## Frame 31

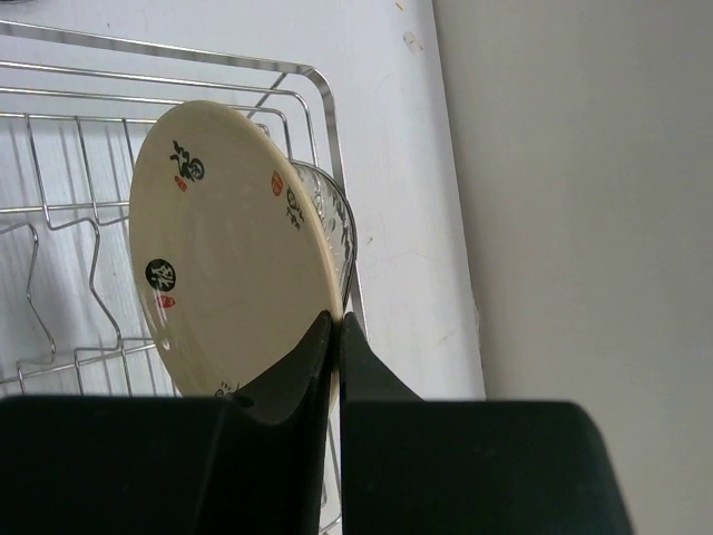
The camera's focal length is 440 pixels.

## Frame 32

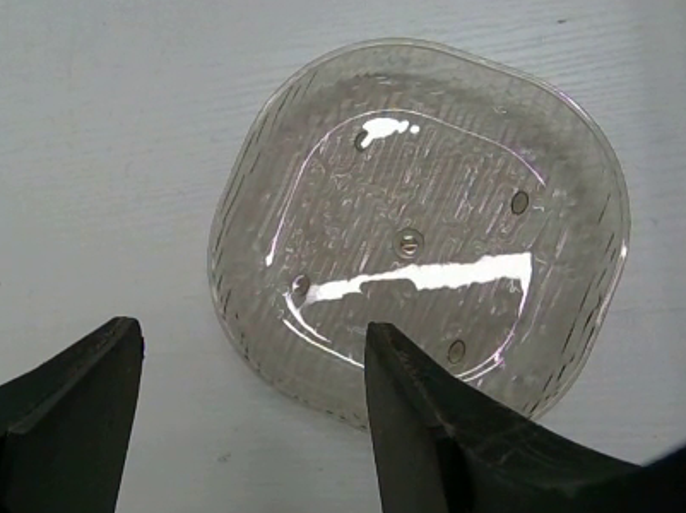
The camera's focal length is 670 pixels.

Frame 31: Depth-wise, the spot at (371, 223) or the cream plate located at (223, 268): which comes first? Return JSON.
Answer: {"estimate": "cream plate located at (223, 268)"}
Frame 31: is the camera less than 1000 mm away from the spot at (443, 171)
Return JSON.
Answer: {"estimate": true}
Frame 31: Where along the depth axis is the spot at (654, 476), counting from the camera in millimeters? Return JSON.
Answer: {"estimate_mm": 467}
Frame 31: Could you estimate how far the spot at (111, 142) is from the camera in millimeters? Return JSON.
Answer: {"estimate_mm": 340}
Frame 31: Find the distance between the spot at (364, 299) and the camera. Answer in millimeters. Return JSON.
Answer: {"estimate_mm": 491}
